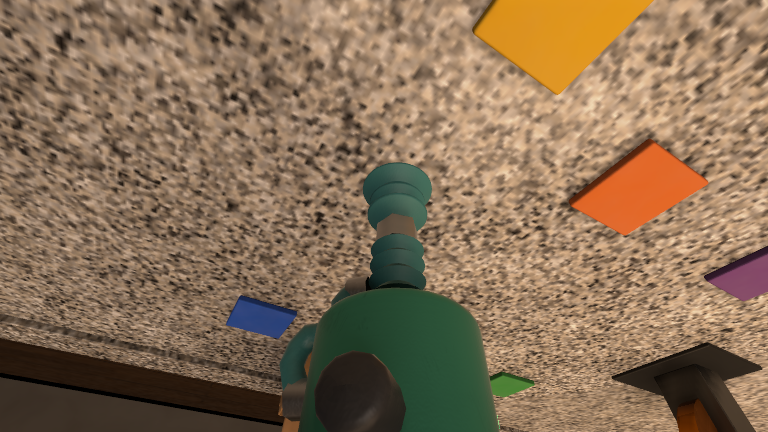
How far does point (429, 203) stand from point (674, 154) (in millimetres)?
182

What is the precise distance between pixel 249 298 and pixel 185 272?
7.3cm

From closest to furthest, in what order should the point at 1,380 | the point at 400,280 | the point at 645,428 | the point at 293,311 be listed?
the point at 400,280 < the point at 293,311 < the point at 645,428 < the point at 1,380

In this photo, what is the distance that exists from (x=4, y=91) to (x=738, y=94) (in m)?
0.481

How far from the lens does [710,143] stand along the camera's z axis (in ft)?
0.801

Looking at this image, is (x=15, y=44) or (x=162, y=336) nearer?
(x=15, y=44)

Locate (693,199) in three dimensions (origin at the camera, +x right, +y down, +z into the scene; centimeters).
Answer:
(25.3, -1.3, 28.1)

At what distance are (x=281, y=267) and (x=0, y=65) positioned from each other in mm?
247

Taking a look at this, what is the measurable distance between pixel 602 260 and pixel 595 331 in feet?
0.501

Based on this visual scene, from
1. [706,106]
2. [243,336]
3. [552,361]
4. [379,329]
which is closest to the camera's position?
[379,329]

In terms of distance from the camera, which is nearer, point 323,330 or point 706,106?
point 323,330

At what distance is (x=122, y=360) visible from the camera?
0.515m

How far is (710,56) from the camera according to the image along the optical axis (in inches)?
8.01

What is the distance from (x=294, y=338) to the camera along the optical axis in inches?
3.50

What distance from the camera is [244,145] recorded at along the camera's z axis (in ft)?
0.838

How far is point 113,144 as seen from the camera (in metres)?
0.258

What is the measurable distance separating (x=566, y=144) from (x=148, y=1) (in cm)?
27.7

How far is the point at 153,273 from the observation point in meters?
0.373

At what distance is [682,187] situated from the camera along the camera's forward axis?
0.262m

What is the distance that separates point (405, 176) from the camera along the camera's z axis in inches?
4.56

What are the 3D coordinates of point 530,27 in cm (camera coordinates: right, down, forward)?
(8.0, -10.3, 18.8)

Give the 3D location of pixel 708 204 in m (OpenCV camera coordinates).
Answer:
(0.268, -0.010, 0.284)

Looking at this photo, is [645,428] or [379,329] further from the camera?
[645,428]
